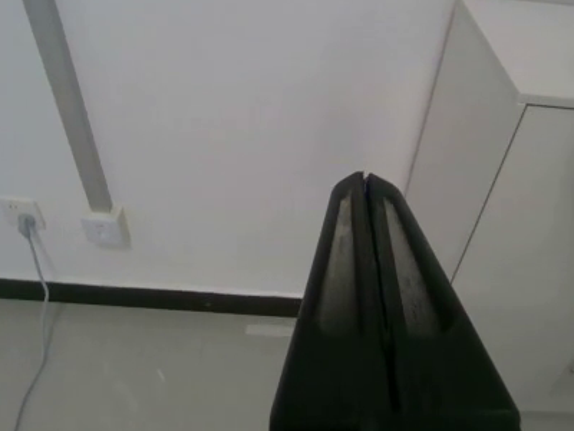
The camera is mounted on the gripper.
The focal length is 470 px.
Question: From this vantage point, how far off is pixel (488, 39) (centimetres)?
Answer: Depth: 47.8 cm.

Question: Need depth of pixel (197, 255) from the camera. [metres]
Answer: Estimated at 1.000 m.

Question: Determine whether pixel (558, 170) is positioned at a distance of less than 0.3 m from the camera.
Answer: No

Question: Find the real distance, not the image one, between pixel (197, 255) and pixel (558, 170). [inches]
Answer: Around 28.8 in, point to point.

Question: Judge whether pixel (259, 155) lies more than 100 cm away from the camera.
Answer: No

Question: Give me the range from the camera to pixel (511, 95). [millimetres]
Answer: Estimated at 407 mm.

